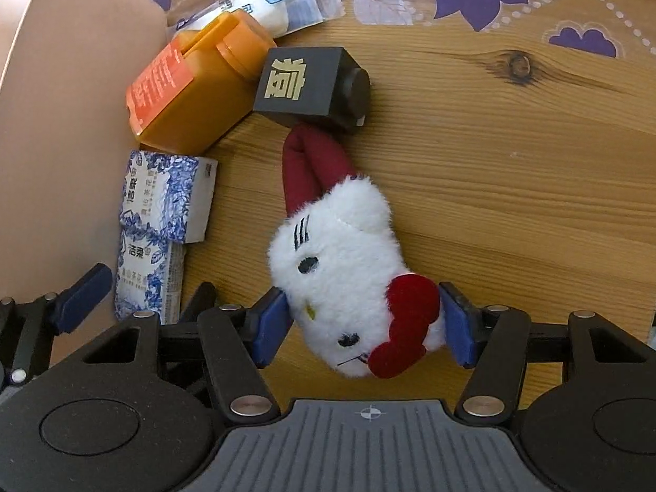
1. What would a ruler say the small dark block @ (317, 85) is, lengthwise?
4.9 centimetres
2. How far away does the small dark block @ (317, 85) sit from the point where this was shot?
15.8 centimetres
